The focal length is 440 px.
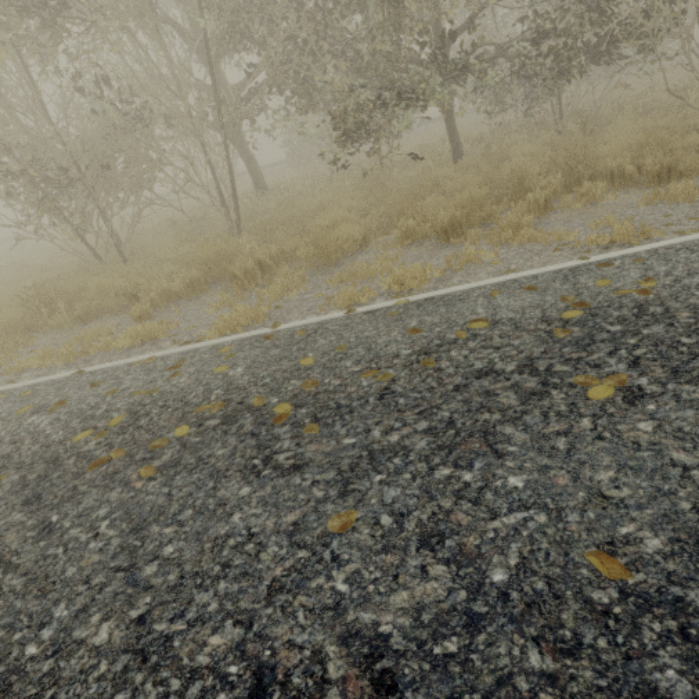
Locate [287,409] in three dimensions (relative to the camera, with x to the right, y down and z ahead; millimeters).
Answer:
(-410, 393, 2996)

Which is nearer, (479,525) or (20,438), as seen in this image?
(479,525)

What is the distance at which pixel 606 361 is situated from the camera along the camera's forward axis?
251cm

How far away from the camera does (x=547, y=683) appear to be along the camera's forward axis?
1286 mm

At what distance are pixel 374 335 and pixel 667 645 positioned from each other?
274cm

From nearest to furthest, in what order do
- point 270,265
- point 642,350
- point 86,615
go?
point 86,615 < point 642,350 < point 270,265

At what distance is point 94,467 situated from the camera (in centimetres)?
299

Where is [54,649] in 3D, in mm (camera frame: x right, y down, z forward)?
(-1174, 1198, 1864)

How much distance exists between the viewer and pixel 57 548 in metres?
2.40

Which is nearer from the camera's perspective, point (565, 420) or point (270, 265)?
point (565, 420)

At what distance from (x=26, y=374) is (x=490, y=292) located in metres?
5.85

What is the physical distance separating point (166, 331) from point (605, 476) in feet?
17.2

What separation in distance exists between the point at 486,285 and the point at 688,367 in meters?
2.04

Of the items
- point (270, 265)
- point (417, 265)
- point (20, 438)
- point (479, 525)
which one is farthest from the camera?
point (270, 265)

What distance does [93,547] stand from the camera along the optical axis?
2331 mm

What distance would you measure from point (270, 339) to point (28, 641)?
2.79 metres

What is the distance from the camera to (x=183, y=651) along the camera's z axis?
5.57 ft

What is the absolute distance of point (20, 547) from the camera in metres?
2.50

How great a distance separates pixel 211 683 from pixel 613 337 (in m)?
2.72

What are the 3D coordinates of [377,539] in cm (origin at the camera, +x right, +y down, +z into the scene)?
(12, 79, 189)

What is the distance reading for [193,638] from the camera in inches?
68.1

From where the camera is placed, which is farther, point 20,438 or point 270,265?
point 270,265

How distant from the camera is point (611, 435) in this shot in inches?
79.3
